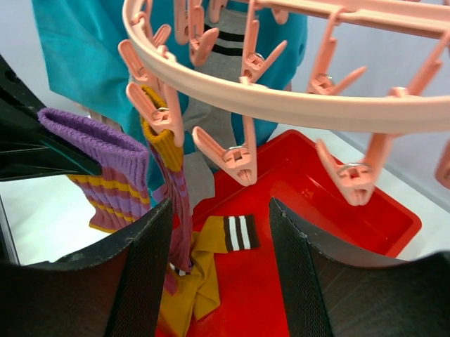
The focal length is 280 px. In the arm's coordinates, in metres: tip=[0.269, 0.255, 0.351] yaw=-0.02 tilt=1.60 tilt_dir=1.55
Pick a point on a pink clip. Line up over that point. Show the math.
Pink clip: pixel (320, 84)
Spot straight below the gripper: (216, 336)
Gap right in the picture ≈ 0.074 m
Gap up in the picture ≈ 0.099 m
Picture right, in the arm's axes = (cos(yaw), sin(yaw)) = (cos(-0.02), sin(-0.02)) = (1.000, -0.020)
Picture up, in the arm's axes = (-sin(yaw), cos(yaw)) = (0.020, 1.000)
Move = gap right * picture right + gap up * picture up = 0.074 * (1.000, -0.020) + 0.099 * (0.020, 1.000) = (0.076, 0.098) m
New position = tip + move = (0.269, 0.255) + (0.076, 0.098) = (0.345, 0.353) m
Length of the move = sqrt(0.076^2 + 0.098^2) = 0.124 m
Lined up already (within 0.02 m)? 0.124 >= 0.02, so no
